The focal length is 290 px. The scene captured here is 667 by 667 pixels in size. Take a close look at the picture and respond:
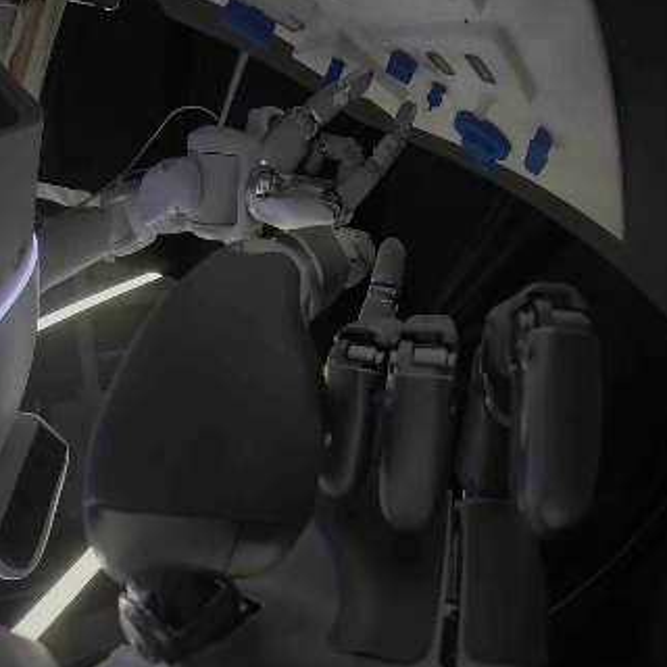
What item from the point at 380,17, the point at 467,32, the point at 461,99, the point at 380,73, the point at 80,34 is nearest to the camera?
the point at 467,32

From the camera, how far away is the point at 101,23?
0.651 meters

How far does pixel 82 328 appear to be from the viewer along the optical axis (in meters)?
1.697

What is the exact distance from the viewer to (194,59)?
3.073 ft

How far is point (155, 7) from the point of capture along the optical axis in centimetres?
71.9

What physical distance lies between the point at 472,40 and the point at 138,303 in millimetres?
2711

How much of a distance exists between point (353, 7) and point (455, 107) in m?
0.143

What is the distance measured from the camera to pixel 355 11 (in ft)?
0.471

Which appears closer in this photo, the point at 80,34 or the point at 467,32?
the point at 467,32

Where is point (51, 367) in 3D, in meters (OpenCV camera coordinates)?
(-2.131, 0.294, 1.495)

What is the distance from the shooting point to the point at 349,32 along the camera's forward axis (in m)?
0.200

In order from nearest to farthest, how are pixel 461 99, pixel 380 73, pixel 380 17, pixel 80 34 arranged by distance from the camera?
1. pixel 380 17
2. pixel 461 99
3. pixel 380 73
4. pixel 80 34

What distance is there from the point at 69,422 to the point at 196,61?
2.180 m

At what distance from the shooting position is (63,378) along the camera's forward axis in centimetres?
156.3

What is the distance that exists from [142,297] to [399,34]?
2670mm

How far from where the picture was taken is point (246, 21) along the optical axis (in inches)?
8.65

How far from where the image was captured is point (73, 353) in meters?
1.637

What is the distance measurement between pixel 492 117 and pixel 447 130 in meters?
0.139

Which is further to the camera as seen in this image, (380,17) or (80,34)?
(80,34)

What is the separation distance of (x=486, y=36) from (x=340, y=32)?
17.0 cm

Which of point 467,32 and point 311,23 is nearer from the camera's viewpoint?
point 467,32

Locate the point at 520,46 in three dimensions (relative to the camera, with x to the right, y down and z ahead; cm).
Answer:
(10.1, -11.2, 9.8)

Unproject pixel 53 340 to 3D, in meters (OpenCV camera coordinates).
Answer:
(-2.140, 0.123, 1.521)
